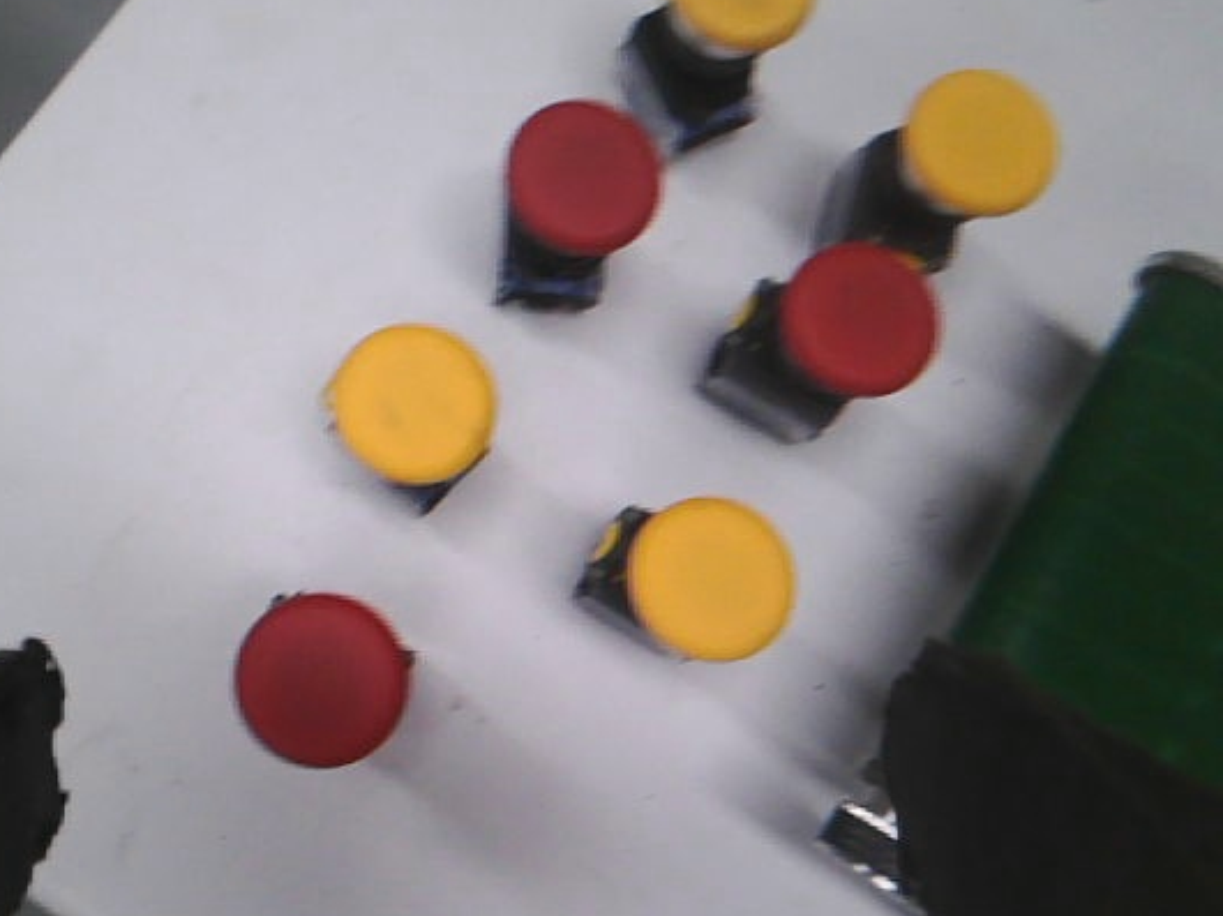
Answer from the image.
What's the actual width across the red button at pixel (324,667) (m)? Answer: Approximately 0.037 m.
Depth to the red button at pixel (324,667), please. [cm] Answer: Estimated at 24.8 cm.
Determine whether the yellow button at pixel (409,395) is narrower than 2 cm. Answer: No
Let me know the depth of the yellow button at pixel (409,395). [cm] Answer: About 25.8 cm.
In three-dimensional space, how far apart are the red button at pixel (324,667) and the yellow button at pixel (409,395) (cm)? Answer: It's about 6.4 cm.
